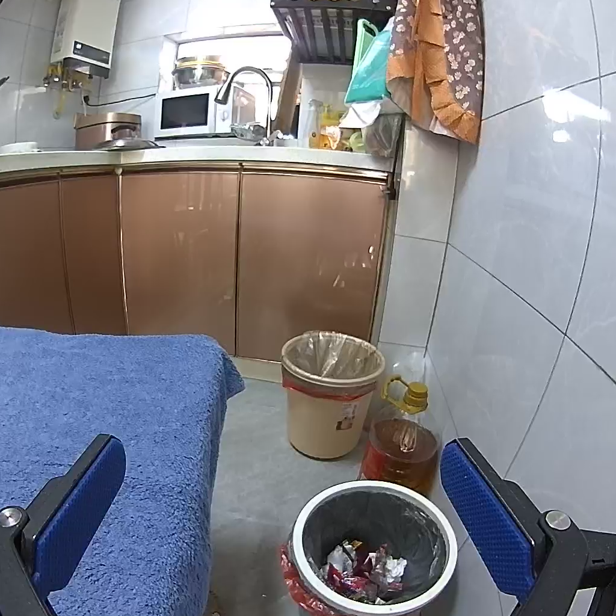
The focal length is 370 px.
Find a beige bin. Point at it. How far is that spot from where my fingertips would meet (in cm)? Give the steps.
Where the fingertips would meet: at (285, 434), depth ≈ 12.9 cm
Beige bin: at (331, 397), depth ≈ 87.1 cm
Forward = object depth − fingertip depth = 87.1 − 12.9 = 74.2 cm
Right of the fingertips ≈ 11.6 cm
Down from the fingertips ≈ 12.0 cm
Distance = √(forward² + right² + down²) = √(74.2² + 11.6² + 12.0²) = 76.1 cm
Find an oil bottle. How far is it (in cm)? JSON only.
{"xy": [400, 450], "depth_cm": 70.5}
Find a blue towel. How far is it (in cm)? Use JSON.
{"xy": [35, 403], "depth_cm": 37.9}
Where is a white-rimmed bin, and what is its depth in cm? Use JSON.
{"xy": [375, 557], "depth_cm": 54.0}
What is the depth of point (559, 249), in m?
0.349
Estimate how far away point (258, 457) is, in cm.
98.5
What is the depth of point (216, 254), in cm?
118.4
